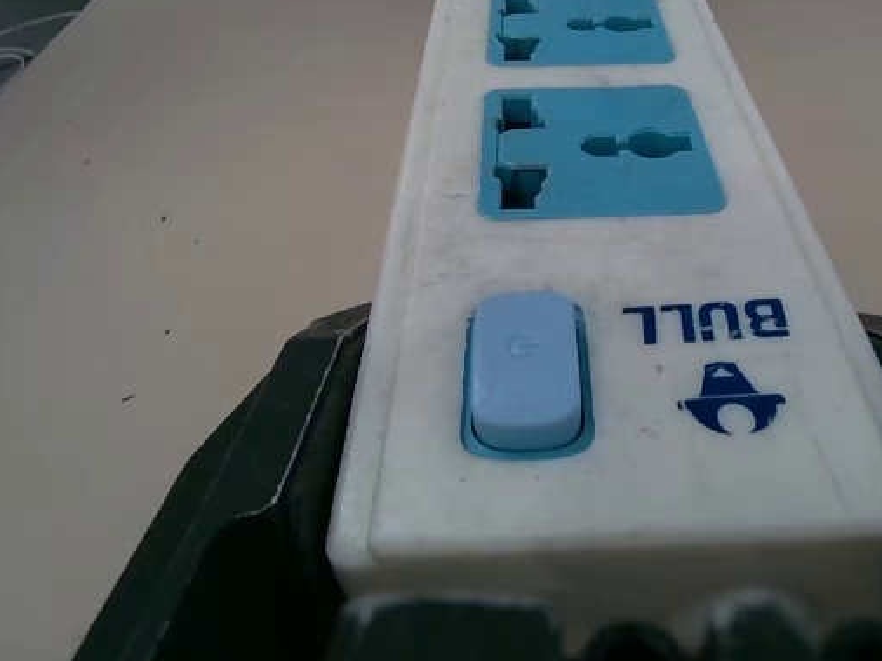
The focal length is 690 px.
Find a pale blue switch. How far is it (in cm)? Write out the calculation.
Location: (524, 355)
Endpoints: (469, 376), (580, 367)
Span in pixels = √((580 - 469)² + (376 - 367)²) = 111 px
True span ≈ 1.1 cm
Distance from the camera = focal length × true span / span in pixels = 690 × 1.1 / 111 = 6.8 cm
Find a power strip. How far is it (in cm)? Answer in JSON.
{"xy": [628, 414], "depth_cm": 6.7}
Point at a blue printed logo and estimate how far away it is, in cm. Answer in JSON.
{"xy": [724, 385], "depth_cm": 6.9}
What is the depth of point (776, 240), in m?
0.085
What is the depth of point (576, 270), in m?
0.081
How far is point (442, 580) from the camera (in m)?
0.060
